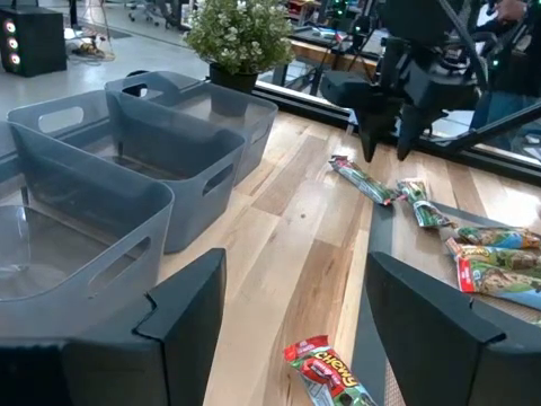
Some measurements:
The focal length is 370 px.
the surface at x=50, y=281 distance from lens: 28.4 cm.
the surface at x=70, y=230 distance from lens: 33.7 cm.
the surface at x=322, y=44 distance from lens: 127.1 cm.
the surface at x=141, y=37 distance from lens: 370.7 cm.
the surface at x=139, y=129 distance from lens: 45.3 cm.
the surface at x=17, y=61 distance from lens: 256.7 cm.
